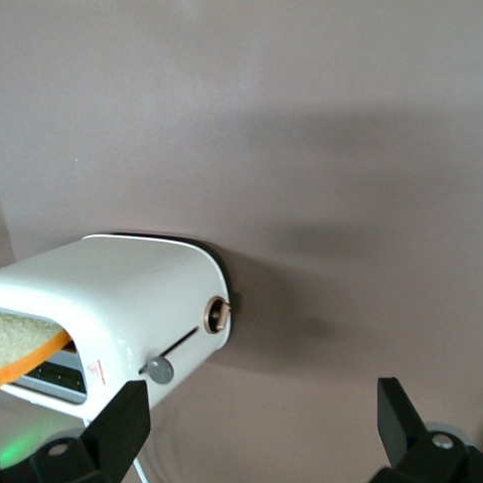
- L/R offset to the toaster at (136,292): left 5 in
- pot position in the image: can't see any pot
